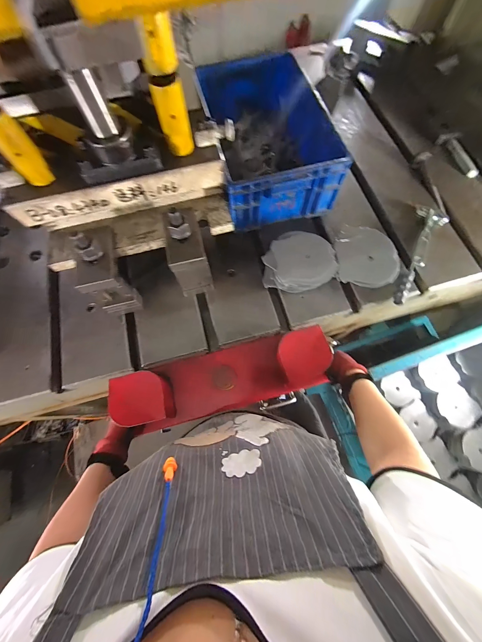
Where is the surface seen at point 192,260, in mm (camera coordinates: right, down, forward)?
(-109, -136, 551)

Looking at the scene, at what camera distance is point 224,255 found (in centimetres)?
73.4

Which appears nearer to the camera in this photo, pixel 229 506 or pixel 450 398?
pixel 229 506

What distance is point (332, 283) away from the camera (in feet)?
2.223

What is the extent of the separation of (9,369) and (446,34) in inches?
85.74

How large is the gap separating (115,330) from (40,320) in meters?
0.198

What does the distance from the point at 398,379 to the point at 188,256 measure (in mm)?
972

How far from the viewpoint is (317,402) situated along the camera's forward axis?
146.0 centimetres

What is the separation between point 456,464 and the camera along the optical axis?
0.937 m

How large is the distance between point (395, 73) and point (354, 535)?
58.95 inches

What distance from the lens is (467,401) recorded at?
98.4 centimetres

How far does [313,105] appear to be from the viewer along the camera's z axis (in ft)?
2.307

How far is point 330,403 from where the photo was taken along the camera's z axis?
3.697ft

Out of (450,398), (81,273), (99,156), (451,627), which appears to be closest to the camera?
(451,627)

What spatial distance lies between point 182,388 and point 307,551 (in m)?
0.494

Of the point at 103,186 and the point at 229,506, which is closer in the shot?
the point at 229,506

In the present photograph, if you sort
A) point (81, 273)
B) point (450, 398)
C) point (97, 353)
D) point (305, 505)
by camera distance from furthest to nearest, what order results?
point (450, 398), point (97, 353), point (81, 273), point (305, 505)

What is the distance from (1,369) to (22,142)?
546mm

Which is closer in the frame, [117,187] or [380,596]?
[380,596]

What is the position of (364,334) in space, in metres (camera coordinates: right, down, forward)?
(0.786, 0.084, 1.571)

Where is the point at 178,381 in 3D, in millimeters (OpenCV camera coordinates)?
(-162, 158, 642)

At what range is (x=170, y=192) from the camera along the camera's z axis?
0.554 meters

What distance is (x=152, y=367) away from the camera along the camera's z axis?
63.2 cm
